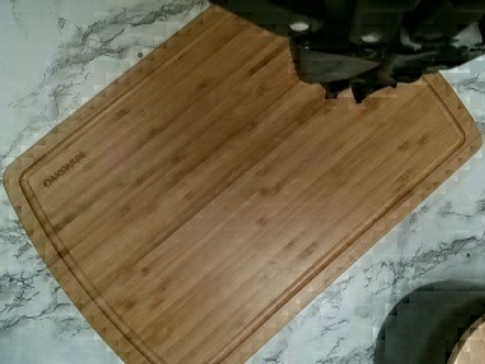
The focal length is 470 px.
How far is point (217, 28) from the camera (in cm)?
49.0
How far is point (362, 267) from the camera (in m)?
0.466
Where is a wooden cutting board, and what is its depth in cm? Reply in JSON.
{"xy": [240, 205], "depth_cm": 45.8}
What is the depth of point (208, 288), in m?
0.446
